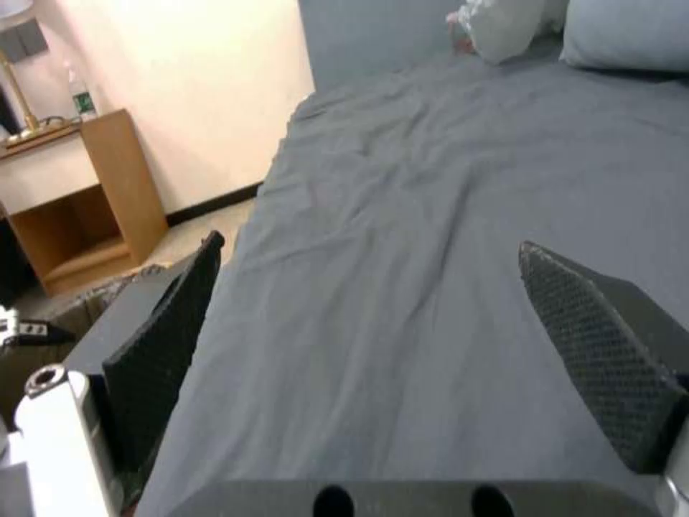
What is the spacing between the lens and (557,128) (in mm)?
370

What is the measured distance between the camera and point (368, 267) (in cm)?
26.3

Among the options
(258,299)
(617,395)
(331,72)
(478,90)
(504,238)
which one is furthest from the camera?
(331,72)

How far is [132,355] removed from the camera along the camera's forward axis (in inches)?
3.01

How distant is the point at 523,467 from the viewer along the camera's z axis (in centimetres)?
13.3

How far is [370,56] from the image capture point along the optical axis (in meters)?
1.249

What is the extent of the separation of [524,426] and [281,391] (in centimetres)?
12.0

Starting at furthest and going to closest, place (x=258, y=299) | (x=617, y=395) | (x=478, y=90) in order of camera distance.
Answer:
1. (x=478, y=90)
2. (x=258, y=299)
3. (x=617, y=395)

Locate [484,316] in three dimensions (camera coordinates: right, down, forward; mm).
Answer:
(78, 24, 196)

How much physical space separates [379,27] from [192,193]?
3.160ft

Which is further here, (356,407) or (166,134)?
(166,134)

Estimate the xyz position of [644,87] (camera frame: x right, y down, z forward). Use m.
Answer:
(0.339, -0.147, 0.392)

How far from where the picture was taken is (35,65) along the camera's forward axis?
1.356m

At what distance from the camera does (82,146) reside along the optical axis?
1.171 metres

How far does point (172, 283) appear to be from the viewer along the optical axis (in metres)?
0.097

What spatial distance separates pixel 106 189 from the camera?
1.246 m

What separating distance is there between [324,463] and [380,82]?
0.869 meters

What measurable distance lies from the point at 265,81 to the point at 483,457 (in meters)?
1.478

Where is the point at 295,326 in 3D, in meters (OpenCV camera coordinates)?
(-0.033, 0.033, 0.234)

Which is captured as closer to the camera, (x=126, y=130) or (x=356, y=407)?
(x=356, y=407)

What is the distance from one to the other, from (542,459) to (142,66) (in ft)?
5.443

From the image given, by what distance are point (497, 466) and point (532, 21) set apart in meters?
0.654

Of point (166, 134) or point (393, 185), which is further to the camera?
point (166, 134)
